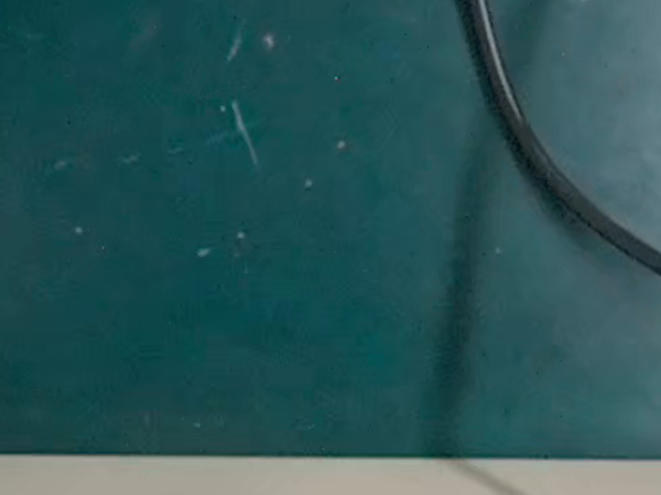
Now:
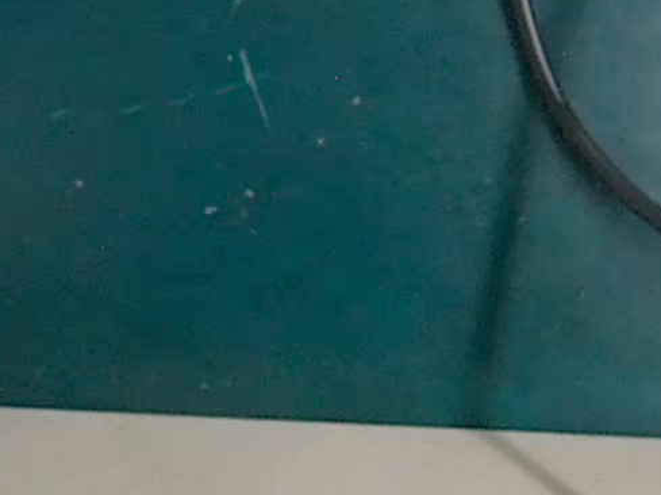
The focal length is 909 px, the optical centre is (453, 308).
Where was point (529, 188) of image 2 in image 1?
[502, 220]
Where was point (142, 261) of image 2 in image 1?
[138, 303]
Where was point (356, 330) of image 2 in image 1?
[344, 363]
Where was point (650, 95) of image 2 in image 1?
[611, 131]
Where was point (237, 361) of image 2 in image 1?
[230, 398]
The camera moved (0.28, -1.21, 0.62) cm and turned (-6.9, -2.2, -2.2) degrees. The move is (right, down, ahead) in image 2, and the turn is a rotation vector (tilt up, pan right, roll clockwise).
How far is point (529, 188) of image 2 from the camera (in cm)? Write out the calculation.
Same point in image 1: (502, 220)
Lens distortion: small, but non-square pixels can throw off triangulation
Depth by eye ≈ 12.3 cm
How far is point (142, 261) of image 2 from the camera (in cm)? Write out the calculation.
Same point in image 1: (138, 303)
Lens distortion: small
With the camera's turn undone = (138, 303) rotated by (6.9, 2.2, 2.2) degrees = (177, 182)
Disparity in y = 182 − 261 = -79 px
Pixels from centre = 182 − 308 = -126 px
Depth = (focal length × move down − pixels from centre × move ahead) ÷ disparity = (909 × (-1.21) − (-126) × 0.62) ÷ (-79) = (-1099.89 − (-78.12)) ÷ (-79) = -1021.77 ÷ (-79) = 12.9 cm
